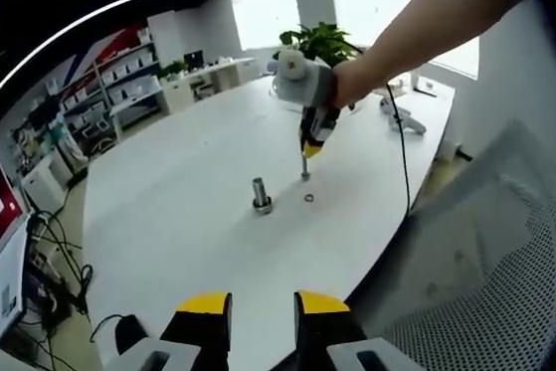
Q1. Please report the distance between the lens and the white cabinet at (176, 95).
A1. roughly 2.655 m

